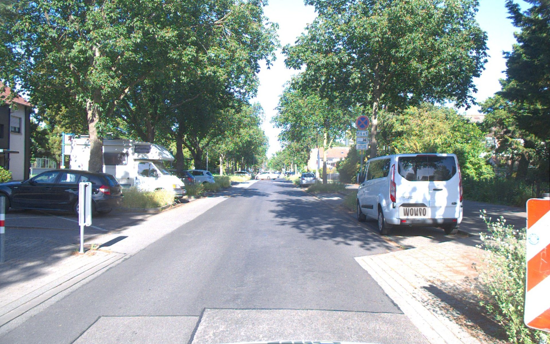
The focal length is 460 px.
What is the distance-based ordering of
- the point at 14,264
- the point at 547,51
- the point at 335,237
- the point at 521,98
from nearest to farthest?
the point at 14,264 → the point at 335,237 → the point at 547,51 → the point at 521,98

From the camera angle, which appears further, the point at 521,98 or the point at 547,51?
the point at 521,98

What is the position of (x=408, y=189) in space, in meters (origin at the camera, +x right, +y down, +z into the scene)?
(3.10, 0.45, 11.09)

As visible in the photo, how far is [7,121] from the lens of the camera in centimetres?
3672

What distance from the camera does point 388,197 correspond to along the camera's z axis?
11508 mm

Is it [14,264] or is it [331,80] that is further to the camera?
[331,80]

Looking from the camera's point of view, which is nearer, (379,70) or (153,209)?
(153,209)

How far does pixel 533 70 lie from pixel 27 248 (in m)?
13.8

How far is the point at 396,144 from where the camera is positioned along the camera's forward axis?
38066 mm

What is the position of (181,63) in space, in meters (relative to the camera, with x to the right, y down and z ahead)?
(-3.89, -3.99, 18.37)

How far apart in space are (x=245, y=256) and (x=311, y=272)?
1666mm

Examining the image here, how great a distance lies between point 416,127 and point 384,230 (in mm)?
25601

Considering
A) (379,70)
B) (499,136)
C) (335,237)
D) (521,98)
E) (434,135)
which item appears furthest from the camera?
(499,136)

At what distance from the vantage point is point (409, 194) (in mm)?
11076

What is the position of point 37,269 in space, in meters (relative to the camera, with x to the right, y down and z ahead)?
(-3.79, 1.49, 7.25)

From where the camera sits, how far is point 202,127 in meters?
35.6

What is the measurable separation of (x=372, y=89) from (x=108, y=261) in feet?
54.2

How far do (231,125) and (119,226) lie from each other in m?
31.9

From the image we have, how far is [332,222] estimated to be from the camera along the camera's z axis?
15.0m

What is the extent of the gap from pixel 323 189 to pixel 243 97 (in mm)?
11106

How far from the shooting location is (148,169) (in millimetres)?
22856

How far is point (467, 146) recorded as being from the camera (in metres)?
30.1

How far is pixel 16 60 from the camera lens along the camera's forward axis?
53.9 ft
